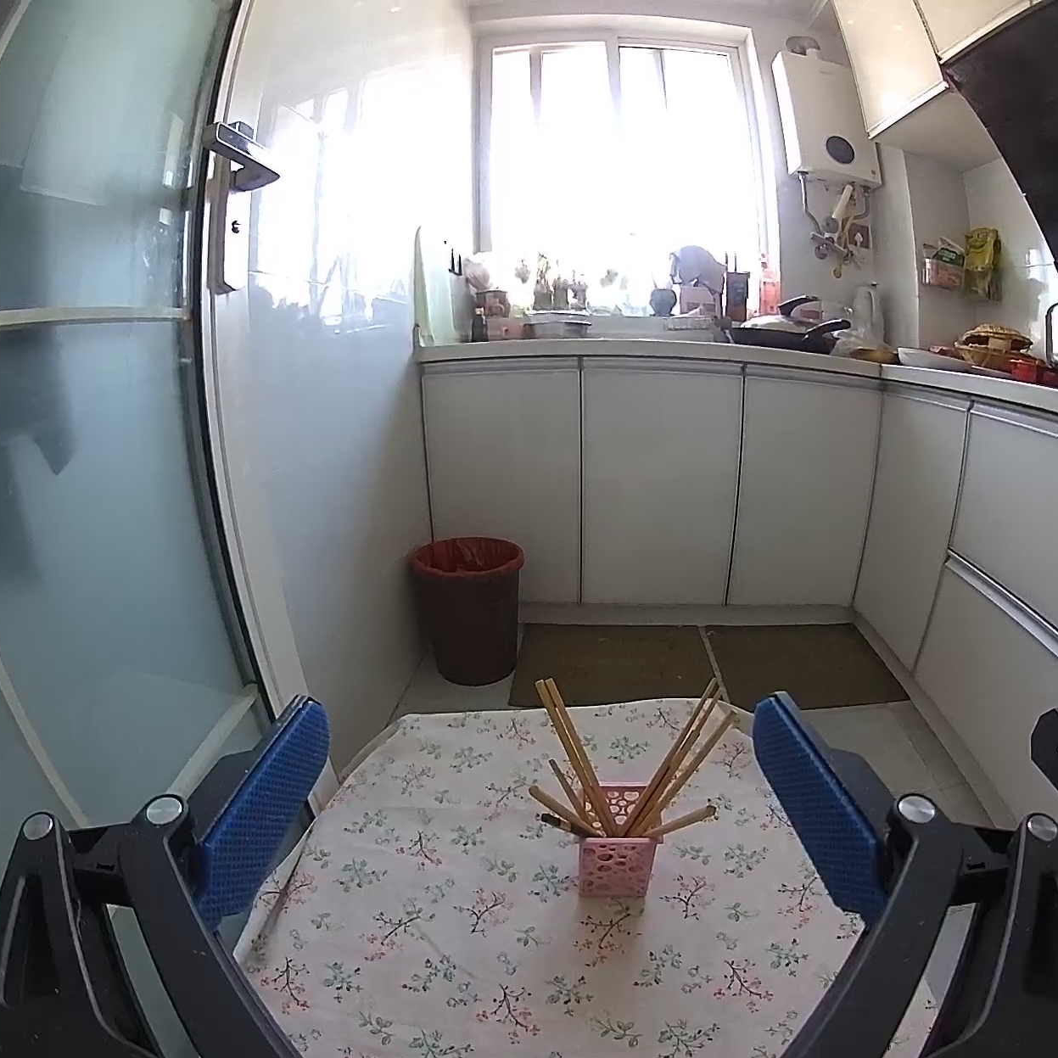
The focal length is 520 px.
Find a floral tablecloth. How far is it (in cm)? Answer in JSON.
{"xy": [458, 959], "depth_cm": 36.3}
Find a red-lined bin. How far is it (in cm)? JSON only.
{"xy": [467, 612], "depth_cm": 114.1}
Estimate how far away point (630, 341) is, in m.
1.153
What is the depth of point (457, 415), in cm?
126.3
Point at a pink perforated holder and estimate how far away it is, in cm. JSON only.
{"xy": [617, 864], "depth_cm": 41.2}
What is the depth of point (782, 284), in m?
1.509
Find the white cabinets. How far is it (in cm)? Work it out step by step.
Location: (663, 484)
Opposite edges: (582, 483), (737, 486)
Size in pixels = sqrt((737 - 582)^2 + (486 - 483)^2) = 155 px
Actual size: about 39.5 cm
Distance from the camera = focal length * actual size / size in pixels = 520 * 39.5 / 155 = 132.5 cm
